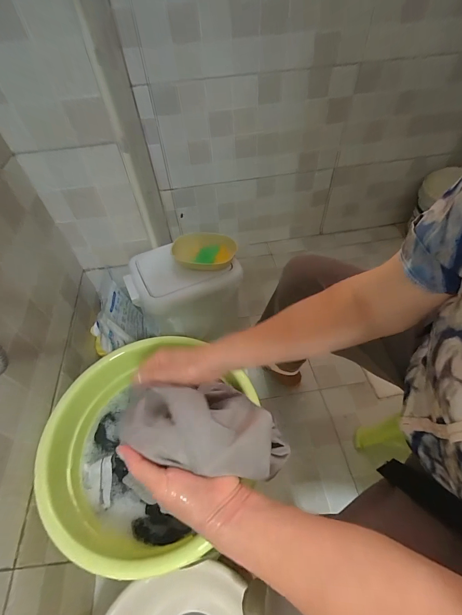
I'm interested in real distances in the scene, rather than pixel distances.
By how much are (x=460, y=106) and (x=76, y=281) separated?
53.24 inches

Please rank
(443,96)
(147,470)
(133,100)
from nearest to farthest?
(147,470)
(133,100)
(443,96)

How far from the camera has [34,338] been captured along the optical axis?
0.52m

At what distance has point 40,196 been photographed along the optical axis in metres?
0.60

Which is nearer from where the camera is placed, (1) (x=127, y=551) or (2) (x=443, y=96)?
(1) (x=127, y=551)

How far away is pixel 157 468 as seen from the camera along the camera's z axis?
0.926ft

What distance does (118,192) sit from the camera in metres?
0.63

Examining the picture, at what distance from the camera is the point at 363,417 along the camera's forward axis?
0.81 m

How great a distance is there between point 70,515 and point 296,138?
112.7 centimetres

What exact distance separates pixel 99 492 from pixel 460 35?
149.8 cm

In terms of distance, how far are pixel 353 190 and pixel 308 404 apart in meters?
0.86

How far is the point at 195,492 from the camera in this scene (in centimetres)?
27.7

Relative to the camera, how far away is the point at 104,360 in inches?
22.23

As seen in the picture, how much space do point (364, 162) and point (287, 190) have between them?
28.9cm

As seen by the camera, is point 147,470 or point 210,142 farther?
point 210,142

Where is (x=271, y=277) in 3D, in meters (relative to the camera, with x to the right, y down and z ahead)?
(0.156, -0.114, 1.109)

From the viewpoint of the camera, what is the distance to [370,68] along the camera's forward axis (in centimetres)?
84.0

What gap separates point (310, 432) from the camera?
2.617 ft

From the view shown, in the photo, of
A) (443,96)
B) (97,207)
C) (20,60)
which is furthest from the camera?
(443,96)

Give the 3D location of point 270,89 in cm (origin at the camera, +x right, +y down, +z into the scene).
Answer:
(13.4, -73.5, 97.7)

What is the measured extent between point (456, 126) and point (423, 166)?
0.477 feet

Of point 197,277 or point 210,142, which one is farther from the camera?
point 210,142

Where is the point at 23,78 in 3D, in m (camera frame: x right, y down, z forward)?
(-0.337, -0.373, 0.470)
